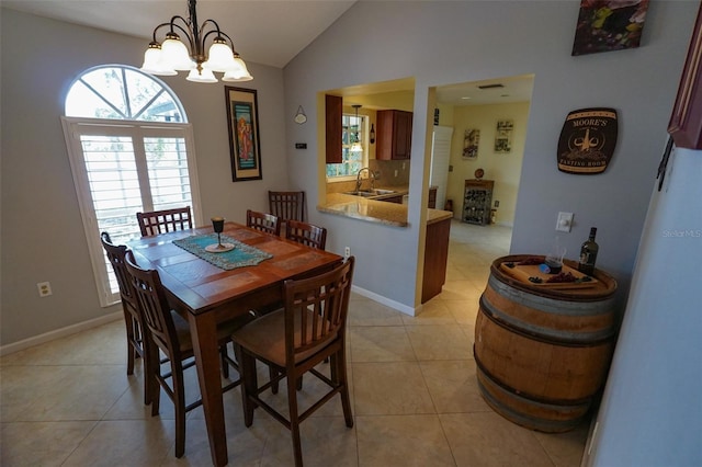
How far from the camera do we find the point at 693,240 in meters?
0.63

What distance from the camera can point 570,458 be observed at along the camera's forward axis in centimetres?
161

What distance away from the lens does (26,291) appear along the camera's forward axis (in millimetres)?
2406

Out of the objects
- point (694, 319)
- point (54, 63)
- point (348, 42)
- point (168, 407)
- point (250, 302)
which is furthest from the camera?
point (348, 42)

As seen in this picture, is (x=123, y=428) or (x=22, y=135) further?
(x=22, y=135)

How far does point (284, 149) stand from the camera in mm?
3895

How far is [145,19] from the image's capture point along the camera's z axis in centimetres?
242

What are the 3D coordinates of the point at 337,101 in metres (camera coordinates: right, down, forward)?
(-0.16, -1.55, 3.59)

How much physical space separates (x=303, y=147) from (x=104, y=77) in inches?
73.8

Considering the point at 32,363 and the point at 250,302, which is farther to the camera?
the point at 32,363

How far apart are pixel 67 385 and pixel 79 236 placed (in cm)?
118

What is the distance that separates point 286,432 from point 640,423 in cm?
163

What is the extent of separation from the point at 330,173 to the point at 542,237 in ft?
10.4

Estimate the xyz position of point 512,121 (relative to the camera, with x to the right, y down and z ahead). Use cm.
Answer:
(321, -223, 604)

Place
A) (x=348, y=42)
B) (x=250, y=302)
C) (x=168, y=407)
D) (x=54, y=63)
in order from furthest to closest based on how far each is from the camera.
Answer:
(x=348, y=42)
(x=54, y=63)
(x=168, y=407)
(x=250, y=302)

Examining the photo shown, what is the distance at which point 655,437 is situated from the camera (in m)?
0.68

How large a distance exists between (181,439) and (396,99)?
202 inches

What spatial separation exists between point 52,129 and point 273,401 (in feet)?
8.59

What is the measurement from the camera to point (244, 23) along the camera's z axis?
2.75m

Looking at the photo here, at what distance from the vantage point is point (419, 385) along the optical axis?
210cm

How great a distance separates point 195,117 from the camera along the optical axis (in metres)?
3.09

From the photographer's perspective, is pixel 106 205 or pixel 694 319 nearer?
pixel 694 319

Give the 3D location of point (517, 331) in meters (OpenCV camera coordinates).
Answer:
(0.90, 0.53, 1.64)
